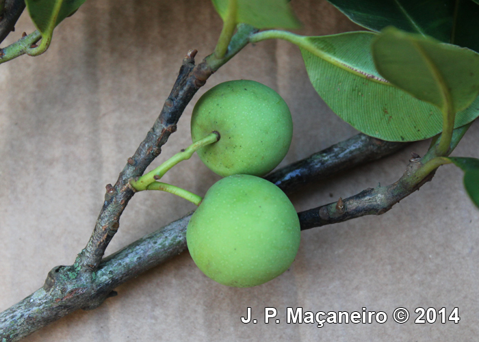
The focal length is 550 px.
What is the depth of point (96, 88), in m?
0.171
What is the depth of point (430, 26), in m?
0.143
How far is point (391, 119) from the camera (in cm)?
13.2
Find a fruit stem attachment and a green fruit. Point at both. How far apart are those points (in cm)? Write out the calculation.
Fruit stem attachment: pixel (173, 162), depth: about 12.4 cm
Green fruit: pixel (243, 232), depth: about 11.8 cm
Difference across the image: about 2.2 cm
Depth difference = 12.4 - 11.8 = 0.6 cm
Straight-line distance = sqrt(difference across the image^2 + depth difference^2) = sqrt(2.2^2 + 0.6^2) = 2.3 cm
